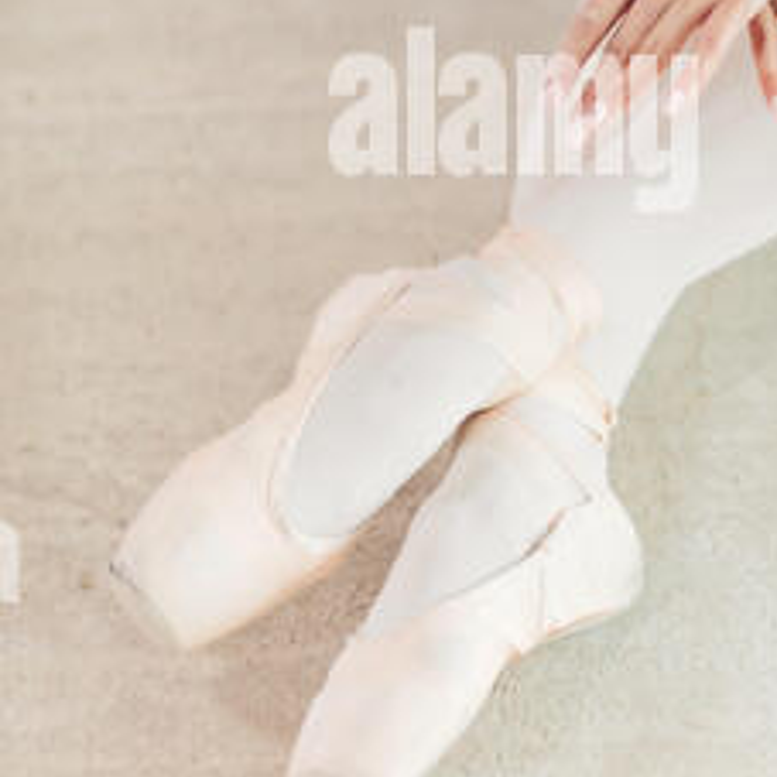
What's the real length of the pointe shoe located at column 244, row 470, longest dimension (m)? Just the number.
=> 0.25
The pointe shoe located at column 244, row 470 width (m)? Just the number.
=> 0.07
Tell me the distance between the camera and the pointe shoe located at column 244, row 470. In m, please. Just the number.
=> 1.30
